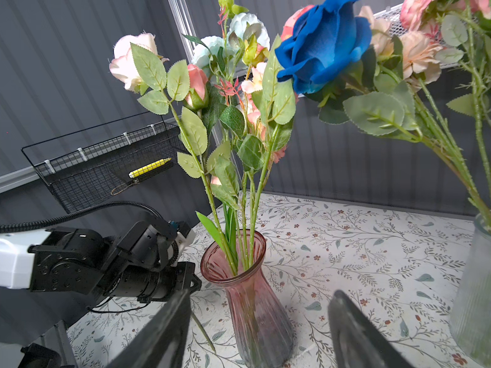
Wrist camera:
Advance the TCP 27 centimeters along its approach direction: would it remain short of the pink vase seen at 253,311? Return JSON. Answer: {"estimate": false}
